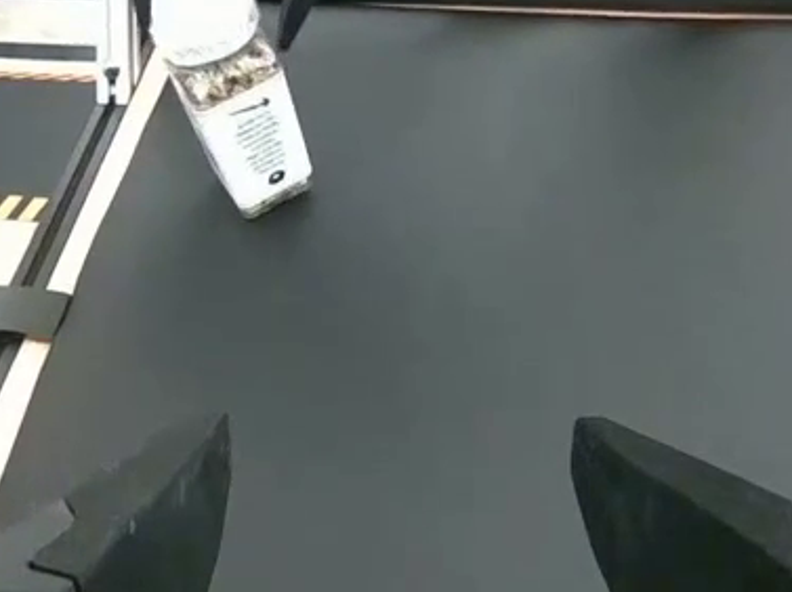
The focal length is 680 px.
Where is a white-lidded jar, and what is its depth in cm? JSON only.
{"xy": [215, 47], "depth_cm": 26.9}
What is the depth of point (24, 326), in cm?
31.1
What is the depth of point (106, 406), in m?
0.29
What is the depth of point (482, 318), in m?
0.31
